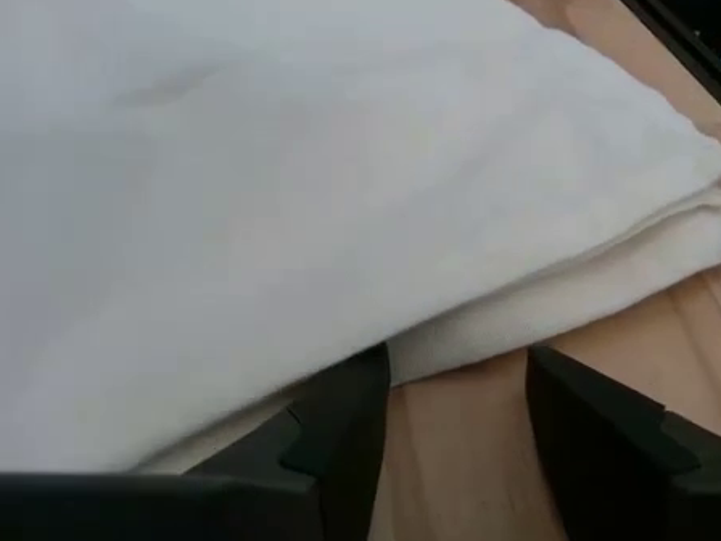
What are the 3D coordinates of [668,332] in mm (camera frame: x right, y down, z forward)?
(70, 14, 112)

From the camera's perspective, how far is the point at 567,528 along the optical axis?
3.27 inches

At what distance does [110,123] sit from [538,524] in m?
0.158

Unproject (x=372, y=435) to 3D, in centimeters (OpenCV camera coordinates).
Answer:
(0.2, 2.6, 8.1)

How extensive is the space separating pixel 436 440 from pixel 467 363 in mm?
18

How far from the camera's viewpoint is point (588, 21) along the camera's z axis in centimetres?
22.3

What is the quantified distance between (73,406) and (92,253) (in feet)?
0.134

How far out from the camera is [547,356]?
0.316ft

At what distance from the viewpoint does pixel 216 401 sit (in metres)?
0.102

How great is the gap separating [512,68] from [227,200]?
0.360 feet

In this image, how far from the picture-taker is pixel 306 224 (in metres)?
0.134

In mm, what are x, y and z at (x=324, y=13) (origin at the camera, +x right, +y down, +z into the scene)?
(-14, -102, 211)

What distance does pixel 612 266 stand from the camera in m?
0.121

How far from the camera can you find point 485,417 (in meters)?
0.100

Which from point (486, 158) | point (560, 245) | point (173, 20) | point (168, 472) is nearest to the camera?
point (168, 472)

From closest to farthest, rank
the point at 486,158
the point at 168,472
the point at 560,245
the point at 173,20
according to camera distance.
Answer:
the point at 168,472 < the point at 560,245 < the point at 486,158 < the point at 173,20

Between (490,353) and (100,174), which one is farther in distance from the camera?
(100,174)

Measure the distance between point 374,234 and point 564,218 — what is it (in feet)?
0.157

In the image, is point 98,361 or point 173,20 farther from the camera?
point 173,20

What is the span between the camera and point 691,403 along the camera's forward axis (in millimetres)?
99

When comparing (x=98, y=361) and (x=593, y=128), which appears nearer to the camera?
(x=98, y=361)

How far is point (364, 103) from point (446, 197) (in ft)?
0.160

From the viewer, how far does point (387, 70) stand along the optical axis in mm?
179
